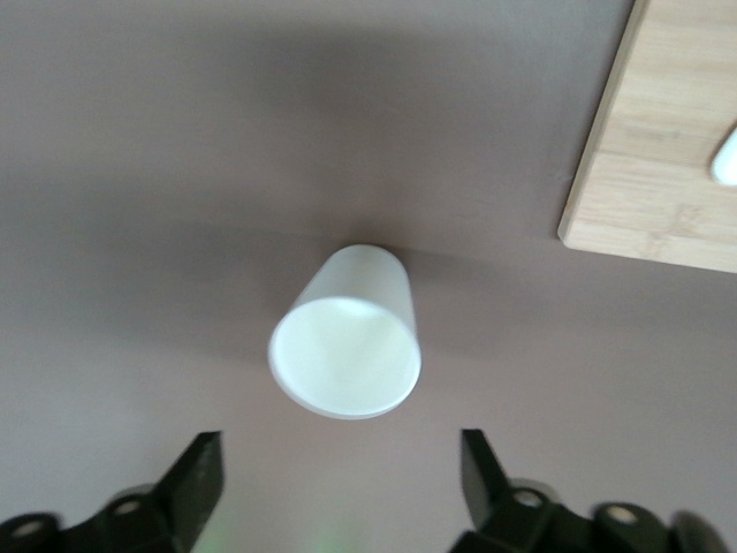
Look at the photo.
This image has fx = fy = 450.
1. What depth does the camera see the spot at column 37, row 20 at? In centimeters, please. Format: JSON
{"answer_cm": 23.4}
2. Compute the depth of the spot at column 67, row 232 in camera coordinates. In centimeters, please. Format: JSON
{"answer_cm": 29.8}
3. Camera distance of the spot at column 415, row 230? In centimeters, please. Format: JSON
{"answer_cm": 27.0}
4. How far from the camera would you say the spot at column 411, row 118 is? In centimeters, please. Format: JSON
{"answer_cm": 23.8}
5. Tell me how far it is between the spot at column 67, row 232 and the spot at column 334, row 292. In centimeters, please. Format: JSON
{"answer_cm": 21.0}
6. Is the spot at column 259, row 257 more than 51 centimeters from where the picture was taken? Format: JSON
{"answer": false}
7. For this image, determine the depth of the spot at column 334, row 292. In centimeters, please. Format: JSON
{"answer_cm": 21.1}
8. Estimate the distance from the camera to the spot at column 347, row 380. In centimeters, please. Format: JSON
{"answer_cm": 24.9}
